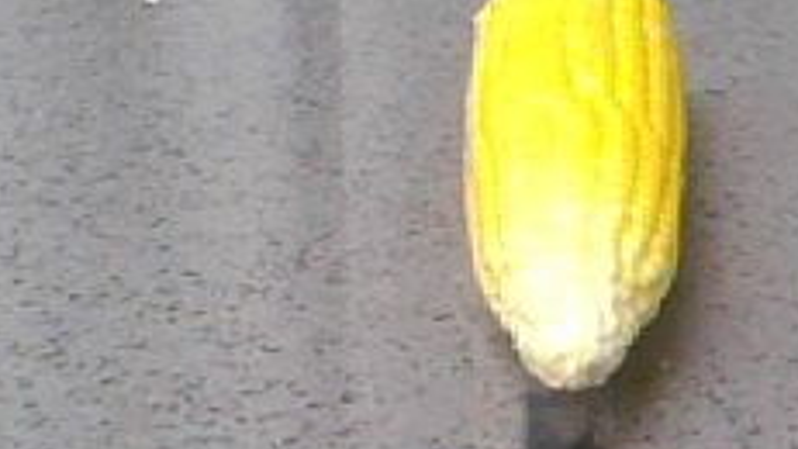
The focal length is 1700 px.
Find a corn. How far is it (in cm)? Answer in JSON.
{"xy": [575, 115], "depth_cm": 34.5}
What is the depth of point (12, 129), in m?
0.448
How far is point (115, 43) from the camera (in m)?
0.514
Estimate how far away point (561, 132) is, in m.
0.340
